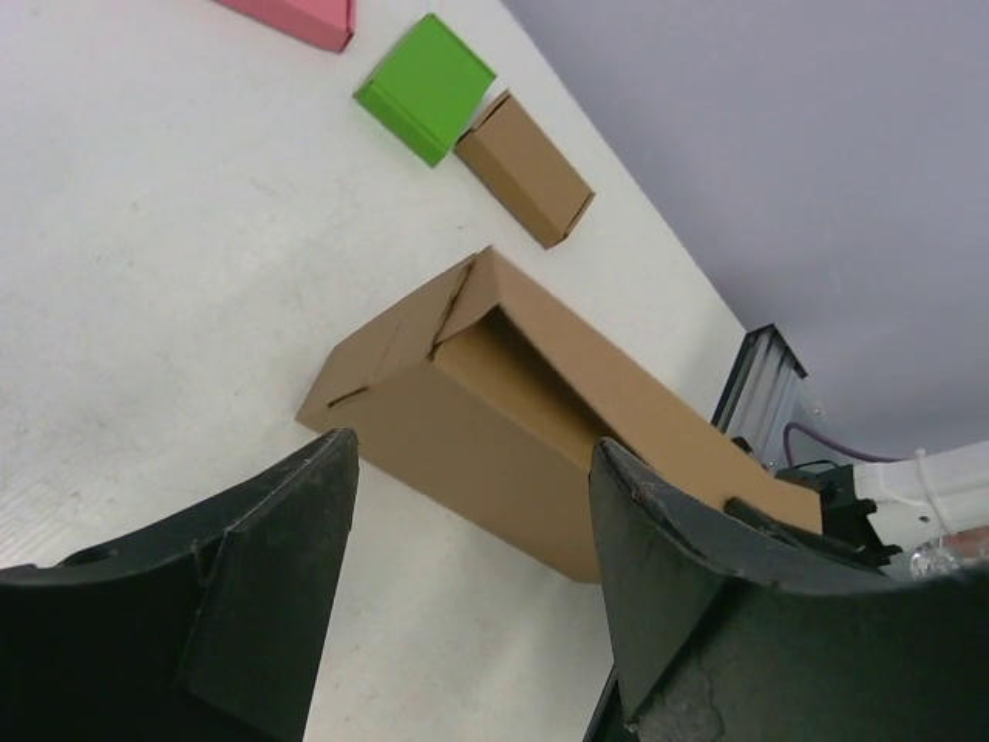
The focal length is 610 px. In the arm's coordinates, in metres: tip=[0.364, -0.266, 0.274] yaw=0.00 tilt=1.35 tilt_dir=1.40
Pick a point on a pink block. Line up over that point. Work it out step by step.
Pink block: pixel (325, 23)
Spot straight below the gripper: (218, 553)
Offset right in the picture ≈ -0.001 m
Offset up in the picture ≈ 0.393 m
Picture right, in the arm's axes = (cos(yaw), sin(yaw)) = (cos(0.00), sin(0.00)) = (1.000, 0.000)
Picture up, in the arm's axes = (-sin(yaw), cos(yaw)) = (0.000, 1.000)
Move = offset right * picture right + offset up * picture up = -0.001 * (1.000, 0.000) + 0.393 * (0.000, 1.000) = (-0.001, 0.393) m
New position = tip + move = (0.364, -0.266) + (-0.001, 0.393) = (0.363, 0.127) m
Length of the move = sqrt((-0.001)^2 + 0.393^2) = 0.393 m
Lined up to begin with (within 0.02 m)? 0.393 >= 0.02, so no
